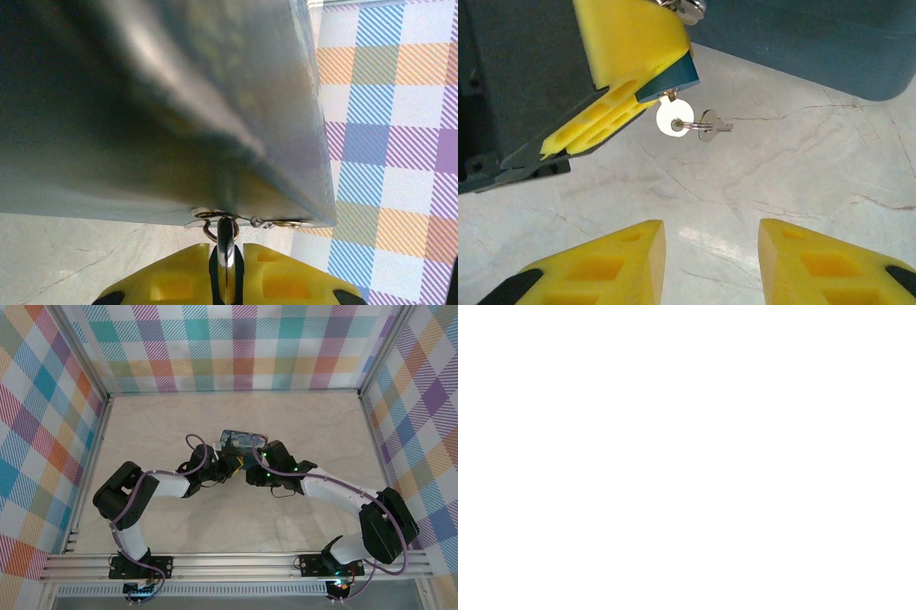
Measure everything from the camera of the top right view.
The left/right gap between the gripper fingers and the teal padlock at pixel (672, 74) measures 1.4 centimetres to the left.
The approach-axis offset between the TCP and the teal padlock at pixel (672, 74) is 3.7 centimetres.
